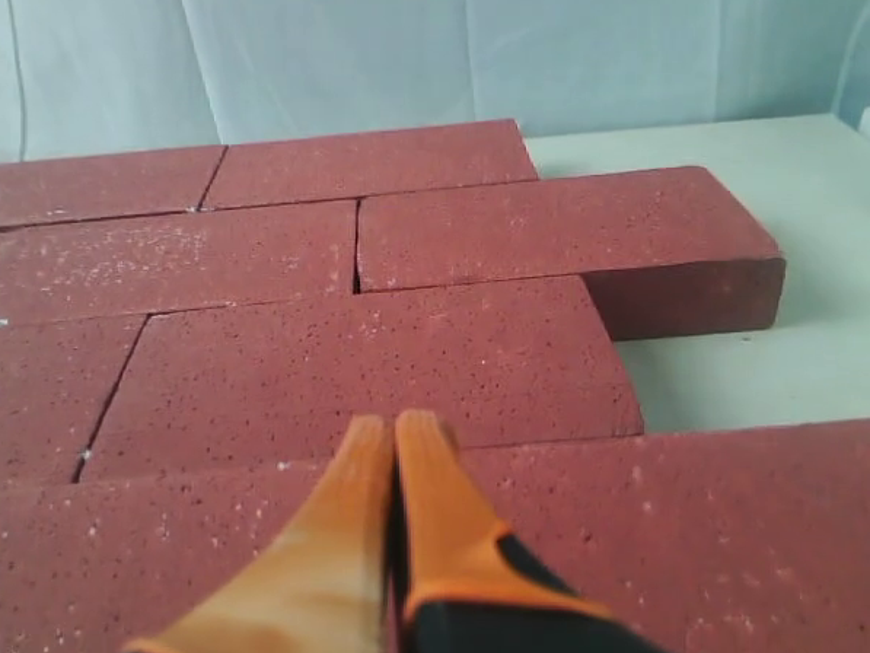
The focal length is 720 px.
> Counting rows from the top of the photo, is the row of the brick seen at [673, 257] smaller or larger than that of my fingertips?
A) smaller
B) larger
A) smaller
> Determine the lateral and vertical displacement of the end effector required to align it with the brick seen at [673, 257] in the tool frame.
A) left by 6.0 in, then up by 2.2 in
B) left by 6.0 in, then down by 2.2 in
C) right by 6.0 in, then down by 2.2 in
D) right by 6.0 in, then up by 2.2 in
C) right by 6.0 in, then down by 2.2 in
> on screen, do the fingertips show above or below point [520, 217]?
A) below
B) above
A) below
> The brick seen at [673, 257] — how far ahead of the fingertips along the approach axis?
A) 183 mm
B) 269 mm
B) 269 mm
